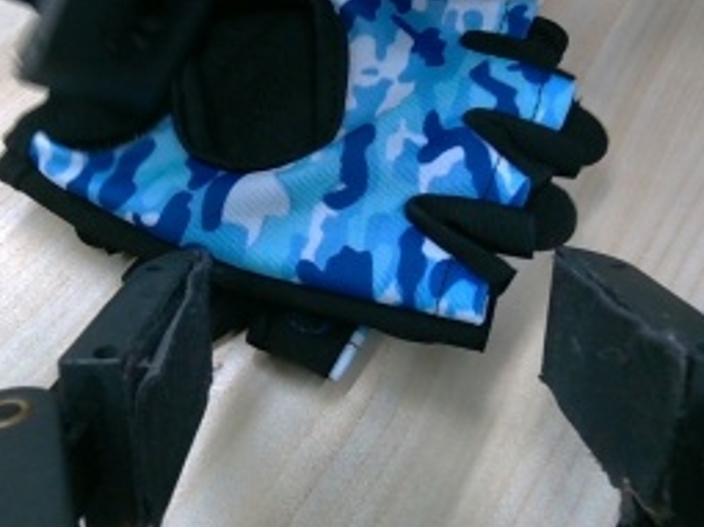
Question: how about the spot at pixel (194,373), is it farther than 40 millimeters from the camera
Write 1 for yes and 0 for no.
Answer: 1

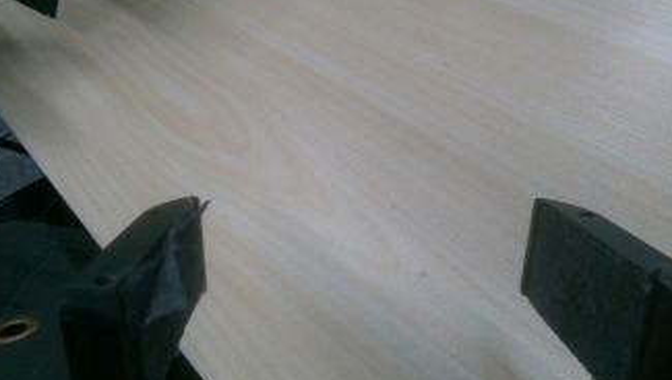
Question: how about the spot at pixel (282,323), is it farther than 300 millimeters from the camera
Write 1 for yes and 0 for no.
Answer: 0

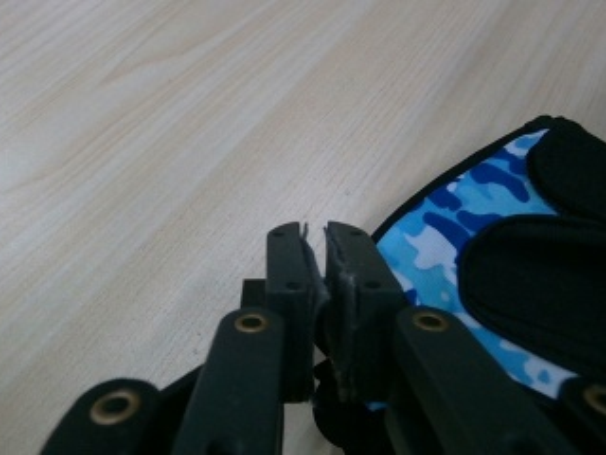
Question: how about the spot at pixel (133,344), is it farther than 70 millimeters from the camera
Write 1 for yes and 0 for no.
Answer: 1

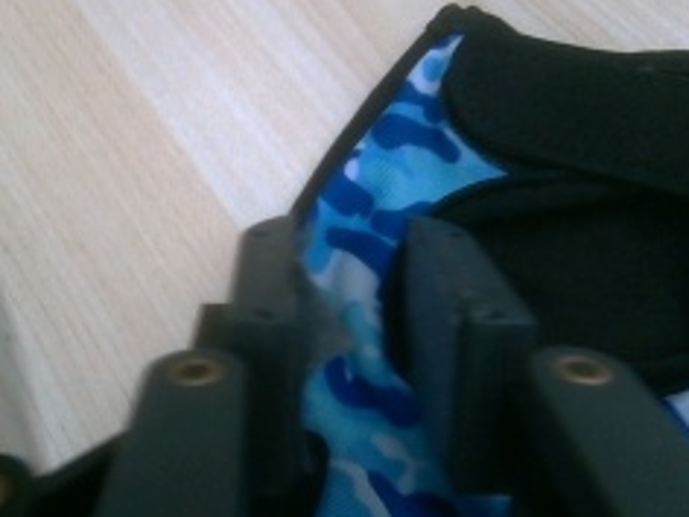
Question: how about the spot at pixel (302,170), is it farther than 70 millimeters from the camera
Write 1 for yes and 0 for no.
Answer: 1

